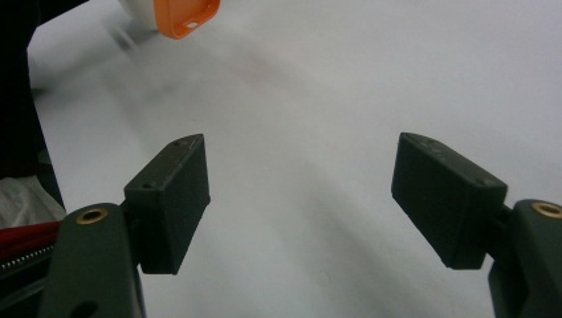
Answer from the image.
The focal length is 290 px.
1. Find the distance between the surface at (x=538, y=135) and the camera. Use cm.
approx. 15.6 centimetres
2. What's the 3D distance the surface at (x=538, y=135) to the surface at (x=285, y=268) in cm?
approx. 15.5 centimetres
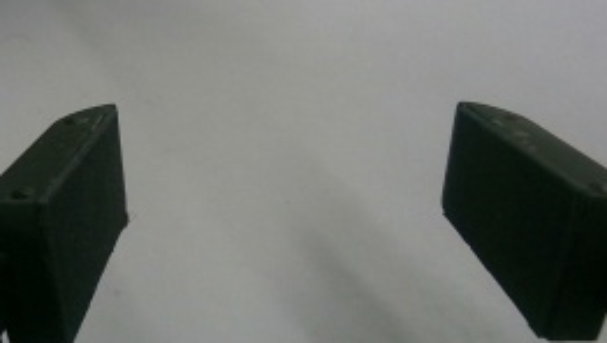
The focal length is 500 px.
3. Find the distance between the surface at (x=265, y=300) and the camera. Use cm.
approx. 16.0 centimetres
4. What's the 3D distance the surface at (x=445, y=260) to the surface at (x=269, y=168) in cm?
approx. 6.9 centimetres
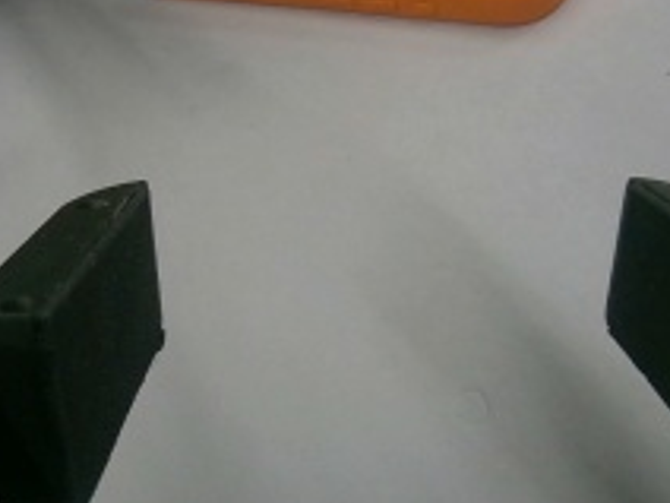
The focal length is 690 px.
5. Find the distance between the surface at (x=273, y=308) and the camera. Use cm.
approx. 16.6 centimetres
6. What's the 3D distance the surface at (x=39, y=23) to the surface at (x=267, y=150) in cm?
approx. 13.4 centimetres
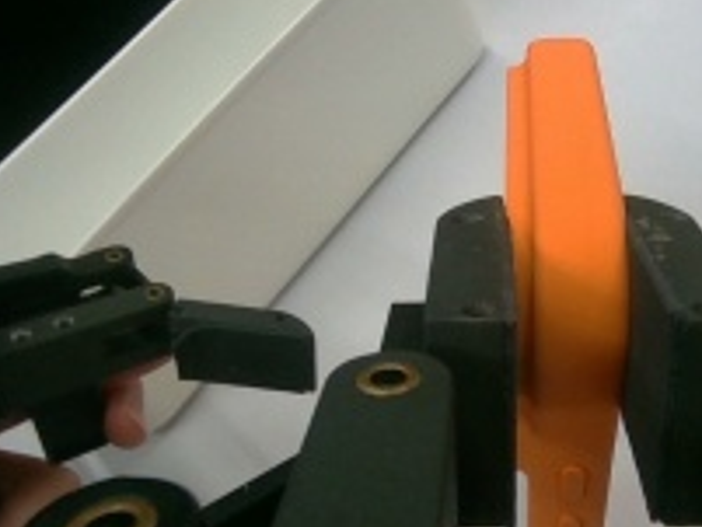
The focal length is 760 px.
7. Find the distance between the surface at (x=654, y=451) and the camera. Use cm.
approx. 7.7 centimetres
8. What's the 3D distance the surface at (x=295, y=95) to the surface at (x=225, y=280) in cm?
approx. 8.7 centimetres
